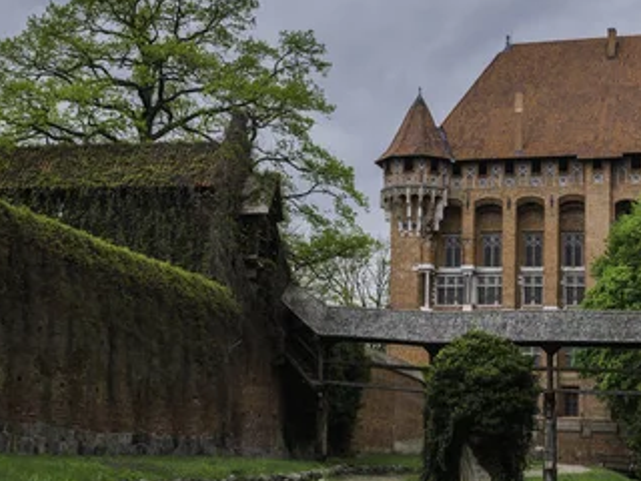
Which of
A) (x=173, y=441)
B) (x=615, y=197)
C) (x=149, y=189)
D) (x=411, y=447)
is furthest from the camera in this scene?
(x=615, y=197)

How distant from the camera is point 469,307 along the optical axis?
73.8 metres

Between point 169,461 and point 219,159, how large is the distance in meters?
12.2

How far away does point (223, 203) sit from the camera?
34290 mm

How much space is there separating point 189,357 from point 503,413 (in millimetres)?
8089

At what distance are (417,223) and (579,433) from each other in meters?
17.0

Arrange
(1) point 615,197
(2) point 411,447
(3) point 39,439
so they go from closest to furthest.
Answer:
(3) point 39,439
(2) point 411,447
(1) point 615,197

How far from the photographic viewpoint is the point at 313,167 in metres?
42.4

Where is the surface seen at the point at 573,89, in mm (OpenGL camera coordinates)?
(14803, 8838, -75329)

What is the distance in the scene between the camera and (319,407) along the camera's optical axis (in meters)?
39.3

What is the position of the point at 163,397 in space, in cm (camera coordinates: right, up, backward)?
(-345, -344, -2830)

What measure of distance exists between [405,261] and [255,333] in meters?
40.0

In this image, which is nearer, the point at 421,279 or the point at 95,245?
the point at 95,245

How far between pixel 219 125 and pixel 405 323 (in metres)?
9.35

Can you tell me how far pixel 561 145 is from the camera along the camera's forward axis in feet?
239

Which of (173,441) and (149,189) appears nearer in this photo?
(173,441)

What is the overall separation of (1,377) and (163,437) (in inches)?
303

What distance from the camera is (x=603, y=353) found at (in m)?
53.5

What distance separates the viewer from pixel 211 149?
35392 millimetres

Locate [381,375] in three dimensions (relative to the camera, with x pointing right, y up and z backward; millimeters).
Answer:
(2419, -5352, -51186)

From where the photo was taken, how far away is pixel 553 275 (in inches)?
2902

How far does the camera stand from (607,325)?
36.2 metres
